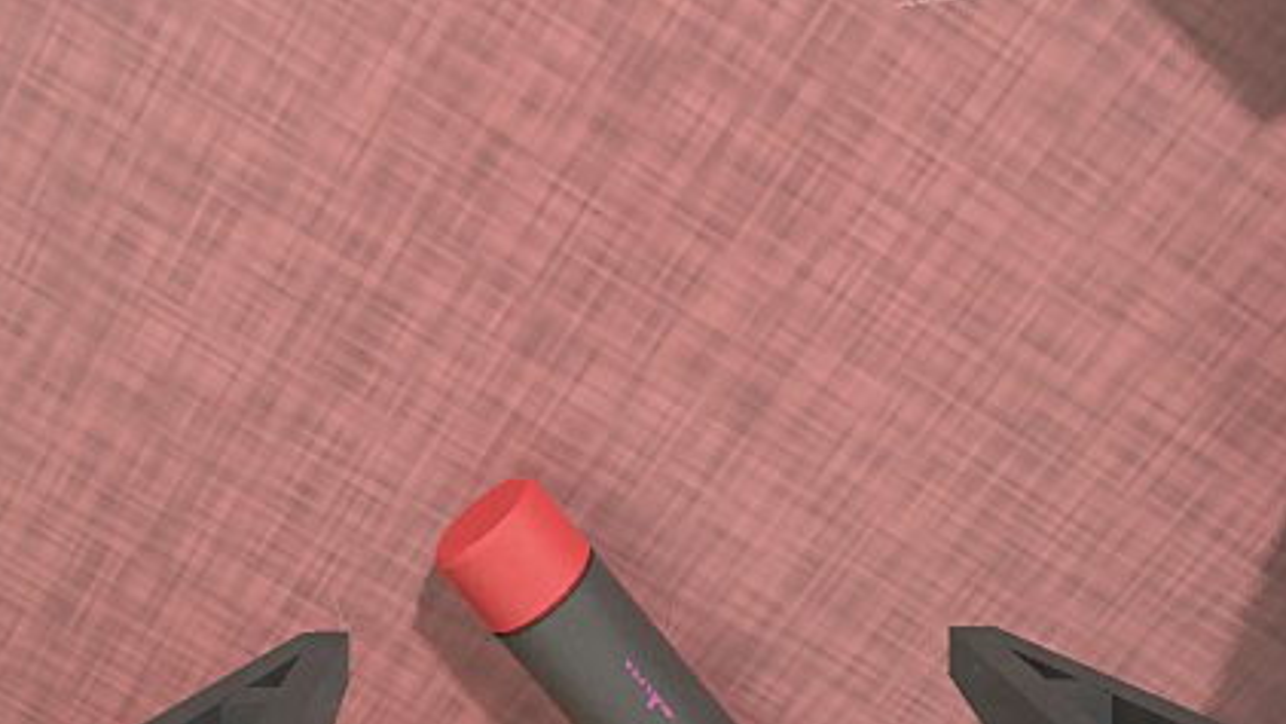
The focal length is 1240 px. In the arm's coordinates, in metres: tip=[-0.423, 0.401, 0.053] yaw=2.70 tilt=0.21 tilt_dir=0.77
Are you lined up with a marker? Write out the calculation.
Marker: pixel (655, 722)
Where the gripper would land: (648, 482)
Offset right in the picture ≈ 0.001 m
Offset up in the picture ≈ -0.026 m
Picture right, in the arm's axes = (cos(yaw), sin(yaw)) = (cos(2.70), sin(2.70)) = (-0.904, 0.427)
Picture up, in the arm's axes = (-sin(yaw), cos(yaw)) = (-0.427, -0.904)
Move = offset right · picture right + offset up · picture up = 0.001 · (-0.904, 0.427) + (-0.026) · (-0.427, -0.904) = (0.010, 0.024) m
Target = tip + move = (-0.423, 0.401) + (0.010, 0.024) = (-0.413, 0.425) m
Distance to move = √(0.010² + 0.024²) = 0.026 m
Lined up (within 0.02 m)? 0.026 ≥ 0.02, so no
